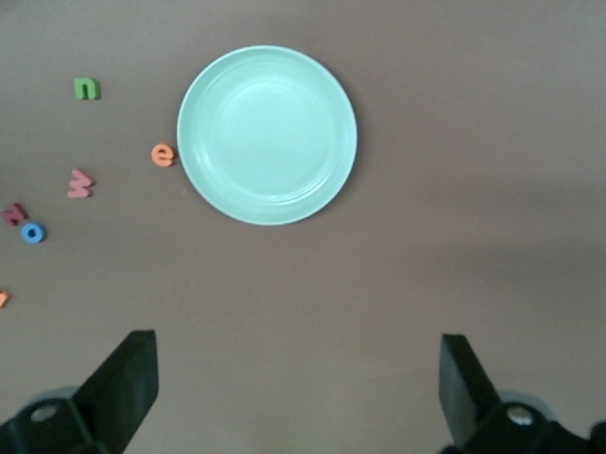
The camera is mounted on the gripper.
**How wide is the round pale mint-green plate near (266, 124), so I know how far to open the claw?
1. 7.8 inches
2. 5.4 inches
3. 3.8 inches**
1

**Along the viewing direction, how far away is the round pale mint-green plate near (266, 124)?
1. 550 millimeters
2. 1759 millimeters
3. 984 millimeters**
1

